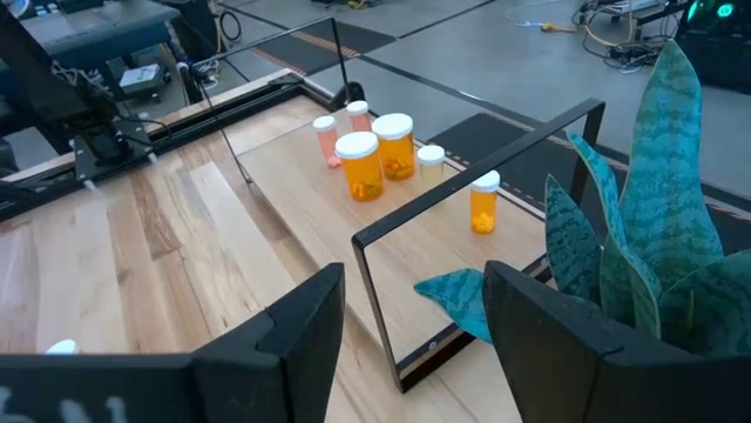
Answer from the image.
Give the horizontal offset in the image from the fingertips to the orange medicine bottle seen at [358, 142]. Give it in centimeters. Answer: left 3.4 centimeters
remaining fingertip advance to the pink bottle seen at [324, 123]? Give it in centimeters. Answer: around 36.3 centimeters
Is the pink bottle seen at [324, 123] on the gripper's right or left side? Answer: left
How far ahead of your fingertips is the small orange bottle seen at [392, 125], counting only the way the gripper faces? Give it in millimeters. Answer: around 325 millimeters
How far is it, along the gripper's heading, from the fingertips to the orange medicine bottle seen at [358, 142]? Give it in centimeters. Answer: around 29.8 centimeters
